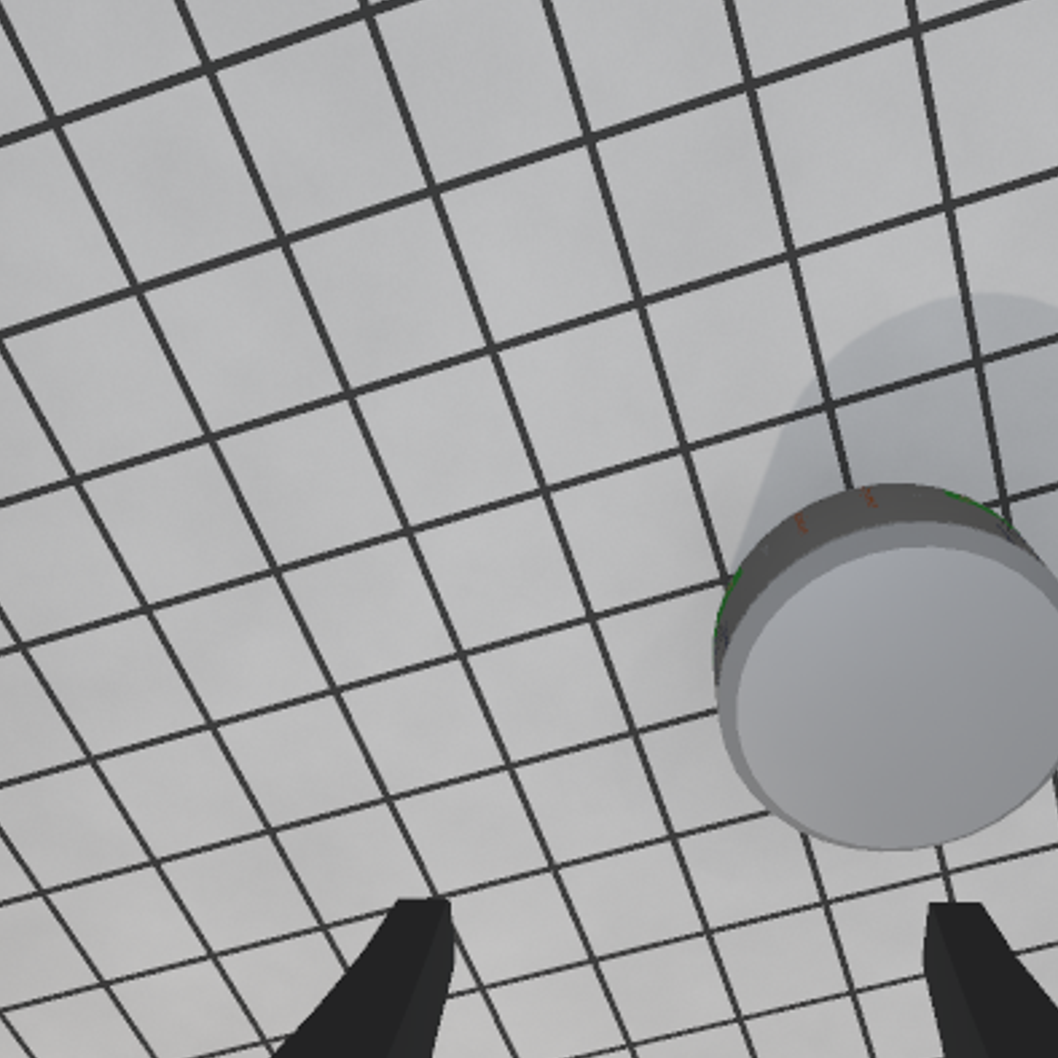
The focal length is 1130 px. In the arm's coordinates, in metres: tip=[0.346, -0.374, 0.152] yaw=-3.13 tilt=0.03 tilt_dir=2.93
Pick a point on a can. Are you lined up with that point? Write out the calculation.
Can: at (898, 669)
Where the gripper would land: (673, 478)
Error right in the picture: about 0.050 m
Error up in the picture: about -0.034 m
Picture right, in the arm's axes = (cos(yaw), sin(yaw)) = (cos(-3.13), sin(-3.13)) = (-1.000, -0.012)
Picture up, in the arm's axes = (-sin(yaw), cos(yaw)) = (0.012, -1.000)
Move = error right * picture right + error up * picture up = 0.050 * (-1.000, -0.012) + (-0.034) * (0.012, -1.000) = (-0.050, 0.033) m
New position = tip + move = (0.346, -0.374) + (-0.050, 0.033) = (0.296, -0.341) m
Length of the move = sqrt((-0.050)^2 + 0.033^2) = 0.060 m
Lined up (within 0.02 m)? 0.060 >= 0.02, so no
